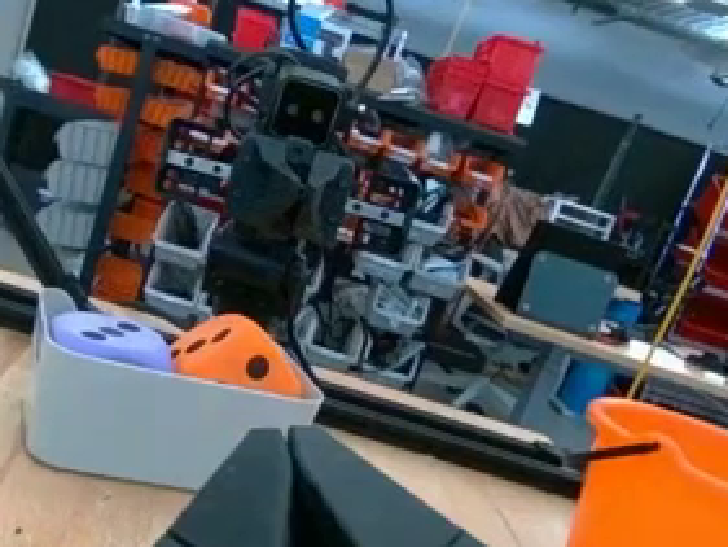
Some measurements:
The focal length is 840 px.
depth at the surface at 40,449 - 0.50 m.
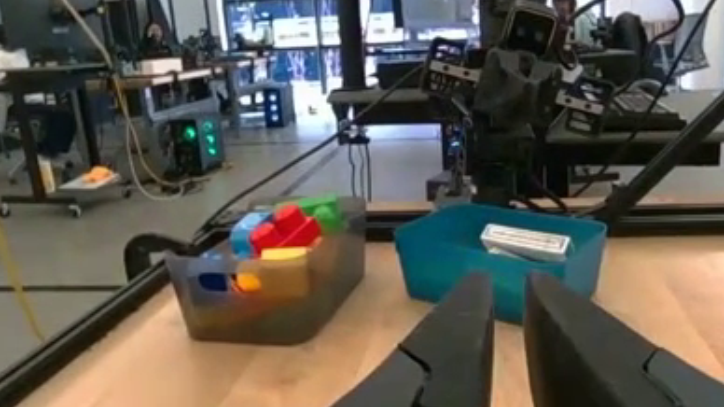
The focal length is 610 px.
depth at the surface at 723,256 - 0.62 m.
